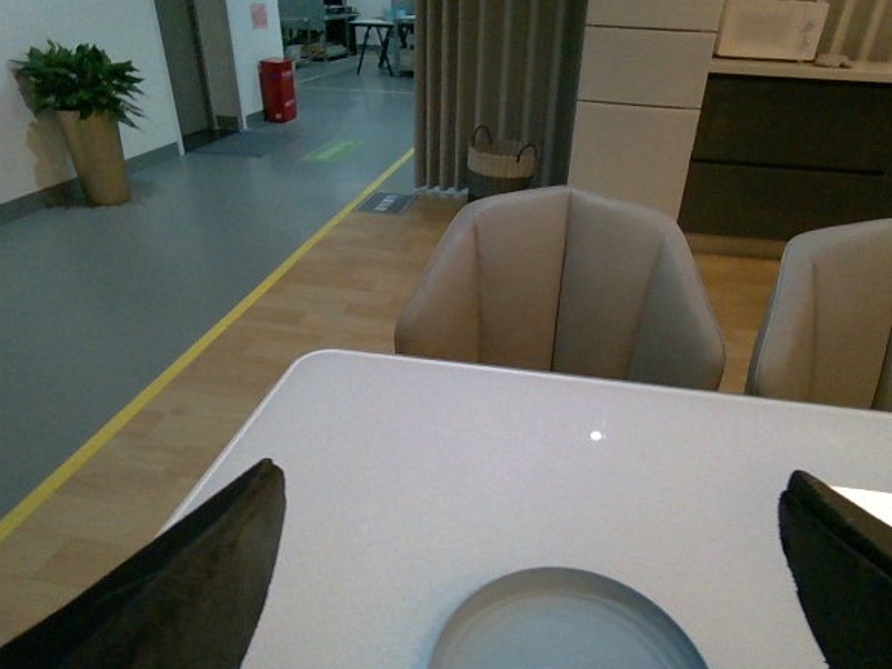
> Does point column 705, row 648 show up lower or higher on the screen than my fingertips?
In the picture, point column 705, row 648 appears lower than the fingertips.
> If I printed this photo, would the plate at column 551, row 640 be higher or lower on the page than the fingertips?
The plate at column 551, row 640 is lower in the photo.
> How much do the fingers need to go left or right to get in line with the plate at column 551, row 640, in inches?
Probably 2.0 in to the right.
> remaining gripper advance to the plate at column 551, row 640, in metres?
It's 0.212 m.
